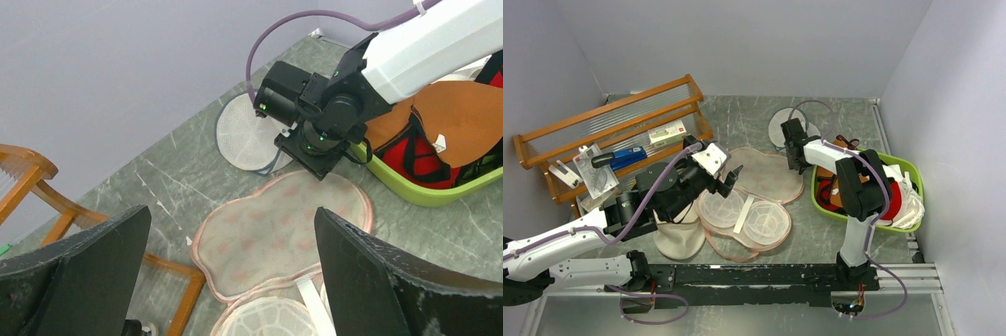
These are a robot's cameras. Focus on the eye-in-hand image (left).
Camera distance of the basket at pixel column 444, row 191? 42.2 centimetres.
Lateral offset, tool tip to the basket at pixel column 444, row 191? 27.8 centimetres right to line up with the basket at pixel column 444, row 191.
